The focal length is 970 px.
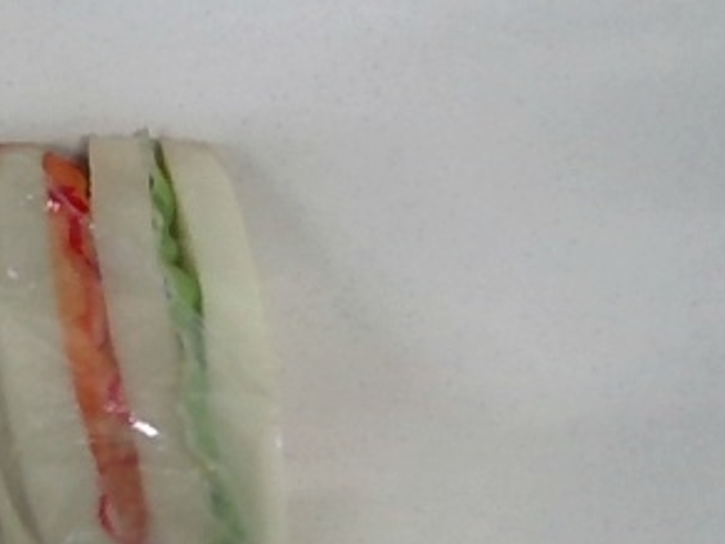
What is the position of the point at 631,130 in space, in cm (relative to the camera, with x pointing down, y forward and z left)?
(-3.3, 22.8, -6.1)

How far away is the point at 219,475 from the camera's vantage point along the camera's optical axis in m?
0.15

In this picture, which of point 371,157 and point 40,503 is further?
point 371,157

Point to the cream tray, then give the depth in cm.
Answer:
(582, 150), 22.6 cm

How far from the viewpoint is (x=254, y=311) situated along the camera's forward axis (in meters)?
0.17

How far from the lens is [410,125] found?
0.710ft

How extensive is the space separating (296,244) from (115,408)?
0.07 m

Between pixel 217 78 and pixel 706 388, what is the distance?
140 mm

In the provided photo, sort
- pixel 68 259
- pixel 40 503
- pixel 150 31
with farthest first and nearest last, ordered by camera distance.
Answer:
1. pixel 150 31
2. pixel 68 259
3. pixel 40 503

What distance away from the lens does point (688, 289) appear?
0.783 feet

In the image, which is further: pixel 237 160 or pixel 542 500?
pixel 542 500

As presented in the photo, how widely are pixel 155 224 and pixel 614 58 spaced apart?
0.372 ft

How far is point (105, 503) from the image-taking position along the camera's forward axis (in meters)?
0.15

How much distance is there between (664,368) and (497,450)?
4.5cm

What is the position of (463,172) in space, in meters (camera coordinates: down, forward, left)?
(-0.023, 0.221, -0.022)

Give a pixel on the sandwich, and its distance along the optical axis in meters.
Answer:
(122,398), 0.154 meters

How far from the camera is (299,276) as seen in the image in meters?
0.22

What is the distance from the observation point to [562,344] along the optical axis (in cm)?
23.5

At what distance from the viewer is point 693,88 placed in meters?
0.23
